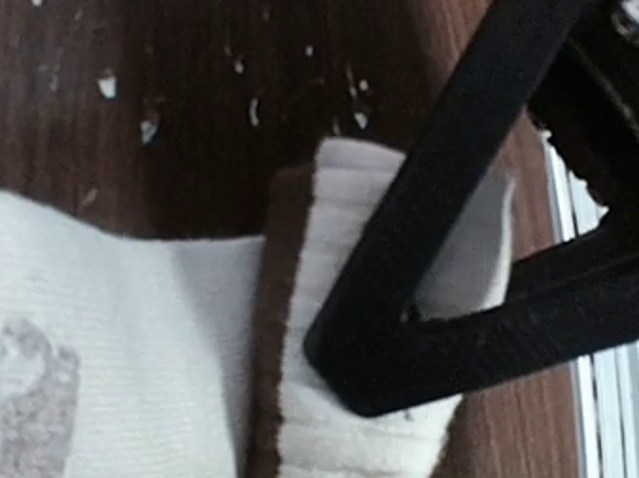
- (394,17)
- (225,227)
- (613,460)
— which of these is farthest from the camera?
(613,460)

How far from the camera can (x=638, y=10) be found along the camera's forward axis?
0.215ft

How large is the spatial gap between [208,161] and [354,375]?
43 mm

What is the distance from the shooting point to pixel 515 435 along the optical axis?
167 mm

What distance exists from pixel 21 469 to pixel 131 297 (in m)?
0.029

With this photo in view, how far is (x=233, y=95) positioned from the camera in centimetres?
11.1

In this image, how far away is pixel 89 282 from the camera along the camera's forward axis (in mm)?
81

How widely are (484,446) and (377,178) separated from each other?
0.093 metres

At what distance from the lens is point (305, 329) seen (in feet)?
0.309

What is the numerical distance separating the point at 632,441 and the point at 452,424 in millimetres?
146

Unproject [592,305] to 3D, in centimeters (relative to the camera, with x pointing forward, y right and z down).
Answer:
(7.6, 3.5, 0.9)

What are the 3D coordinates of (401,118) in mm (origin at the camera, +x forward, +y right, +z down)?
(150, 20, -29)

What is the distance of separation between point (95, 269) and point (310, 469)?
42 mm

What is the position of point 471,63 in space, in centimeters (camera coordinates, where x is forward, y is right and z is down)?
(7.3, 1.8, -2.1)

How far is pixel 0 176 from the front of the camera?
78mm

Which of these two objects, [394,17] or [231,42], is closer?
[231,42]

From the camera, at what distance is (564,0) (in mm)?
66

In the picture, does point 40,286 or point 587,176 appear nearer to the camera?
point 40,286

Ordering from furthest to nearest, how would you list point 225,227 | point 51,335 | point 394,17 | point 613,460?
point 613,460, point 394,17, point 225,227, point 51,335

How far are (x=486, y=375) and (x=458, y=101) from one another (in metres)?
0.036

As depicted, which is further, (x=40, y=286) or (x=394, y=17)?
(x=394, y=17)

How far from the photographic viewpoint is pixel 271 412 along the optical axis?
0.094 m

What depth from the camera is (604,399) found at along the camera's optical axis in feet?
0.726
